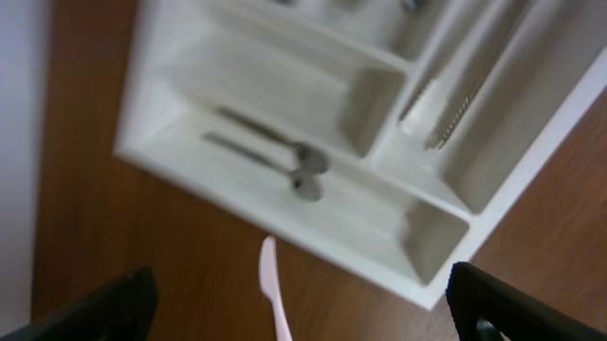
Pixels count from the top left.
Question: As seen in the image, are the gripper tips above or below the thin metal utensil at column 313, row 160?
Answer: Below

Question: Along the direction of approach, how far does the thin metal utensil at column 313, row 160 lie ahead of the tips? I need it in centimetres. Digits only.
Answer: 20.1

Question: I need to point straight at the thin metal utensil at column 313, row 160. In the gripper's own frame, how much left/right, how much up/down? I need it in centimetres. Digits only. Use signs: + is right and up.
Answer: [0.9, -4.9]

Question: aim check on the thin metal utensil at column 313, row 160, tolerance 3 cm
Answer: No

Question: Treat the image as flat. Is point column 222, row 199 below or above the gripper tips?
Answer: Above

